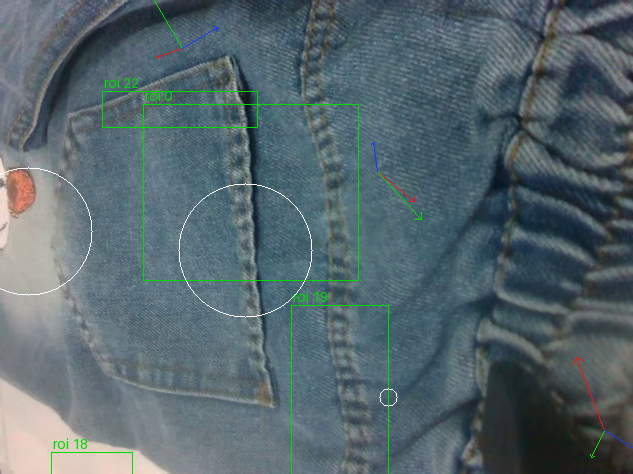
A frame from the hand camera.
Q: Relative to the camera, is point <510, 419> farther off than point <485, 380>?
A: nope
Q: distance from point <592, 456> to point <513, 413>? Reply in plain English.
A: The distance is about 0.014 m.
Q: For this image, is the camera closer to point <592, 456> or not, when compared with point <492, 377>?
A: yep
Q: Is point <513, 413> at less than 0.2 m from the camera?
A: yep
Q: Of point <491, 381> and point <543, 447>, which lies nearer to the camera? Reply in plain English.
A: Point <543, 447>, I think.
